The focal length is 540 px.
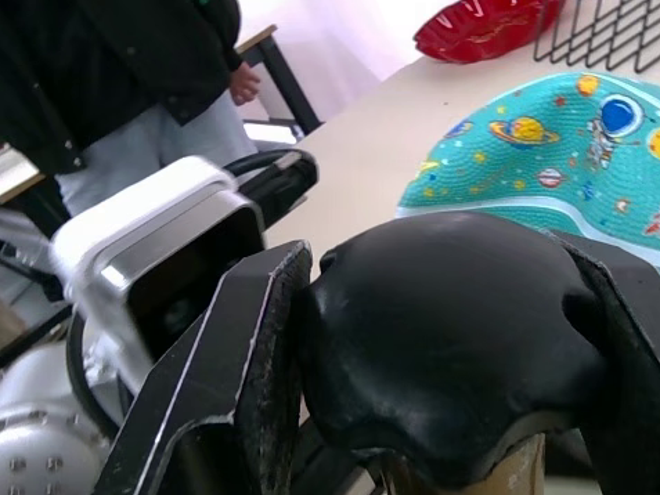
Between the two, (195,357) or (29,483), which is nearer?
(195,357)

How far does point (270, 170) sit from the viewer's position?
0.162 meters

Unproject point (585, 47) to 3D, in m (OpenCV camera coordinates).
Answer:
(0.286, -0.223, 0.569)

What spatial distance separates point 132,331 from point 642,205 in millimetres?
163

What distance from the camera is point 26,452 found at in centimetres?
20.5

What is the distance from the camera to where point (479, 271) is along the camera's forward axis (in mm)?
70

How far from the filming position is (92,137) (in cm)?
99.3

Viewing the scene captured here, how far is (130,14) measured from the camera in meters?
0.919

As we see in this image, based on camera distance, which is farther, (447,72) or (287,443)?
(447,72)

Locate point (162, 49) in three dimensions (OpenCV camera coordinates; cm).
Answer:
(-29.6, -35.3, 96.1)

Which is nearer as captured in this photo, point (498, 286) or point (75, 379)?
point (498, 286)

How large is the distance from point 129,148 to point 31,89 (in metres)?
0.184

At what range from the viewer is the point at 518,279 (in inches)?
2.70

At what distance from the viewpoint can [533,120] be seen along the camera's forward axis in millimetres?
207

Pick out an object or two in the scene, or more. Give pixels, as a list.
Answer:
- red ruffled bowl (496, 15)

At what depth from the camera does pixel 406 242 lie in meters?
0.076

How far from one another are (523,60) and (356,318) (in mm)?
654

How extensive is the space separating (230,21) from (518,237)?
3.685ft
